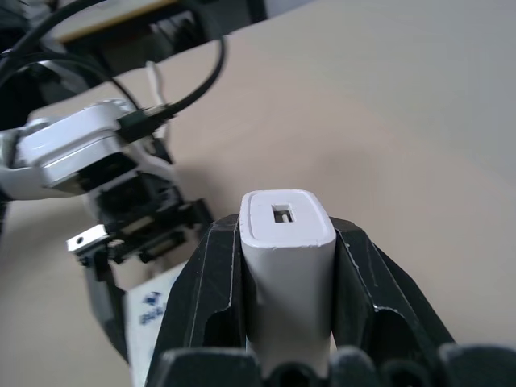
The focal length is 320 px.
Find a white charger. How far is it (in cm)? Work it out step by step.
Location: (287, 231)
Endpoints: (254, 283), (331, 283)
Size in the image = 331 - 254 = 77 px
Real size ≈ 1.8 cm
Depth = focal length × real size / size in the image = 320 × 1.8 / 77 = 7.5 cm
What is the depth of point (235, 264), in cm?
6.6
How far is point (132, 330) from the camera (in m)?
0.17
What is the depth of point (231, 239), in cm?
7.5
